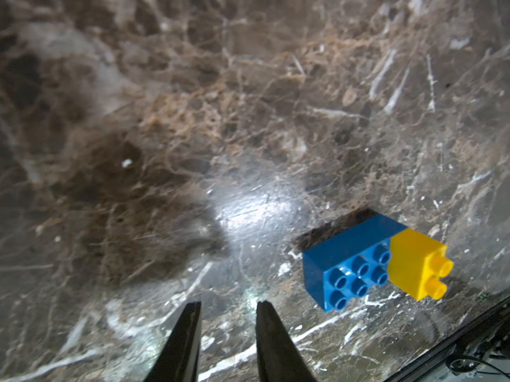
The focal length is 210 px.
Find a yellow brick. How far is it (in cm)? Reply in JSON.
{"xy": [414, 261], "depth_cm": 11.8}
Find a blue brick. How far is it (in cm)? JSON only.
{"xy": [352, 261], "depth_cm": 12.3}
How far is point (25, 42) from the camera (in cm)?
6.5
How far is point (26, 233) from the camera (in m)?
0.080
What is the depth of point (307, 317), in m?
0.158
